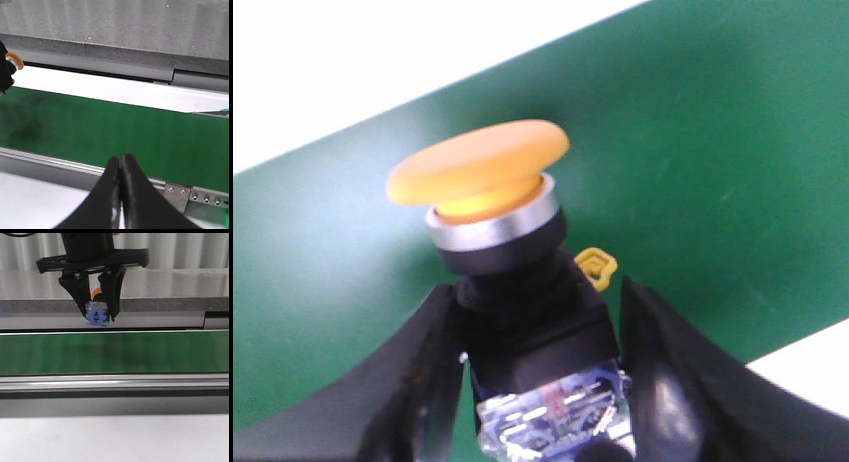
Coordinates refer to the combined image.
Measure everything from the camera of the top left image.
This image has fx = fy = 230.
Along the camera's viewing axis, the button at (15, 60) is 37.6 centimetres out.
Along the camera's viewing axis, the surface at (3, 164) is 40.3 centimetres out.
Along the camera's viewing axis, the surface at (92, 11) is 76.0 centimetres out.
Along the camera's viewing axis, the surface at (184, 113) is 42.3 centimetres out.
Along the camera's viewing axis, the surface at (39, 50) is 63.1 centimetres out.
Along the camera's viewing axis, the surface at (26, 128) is 40.0 centimetres out.
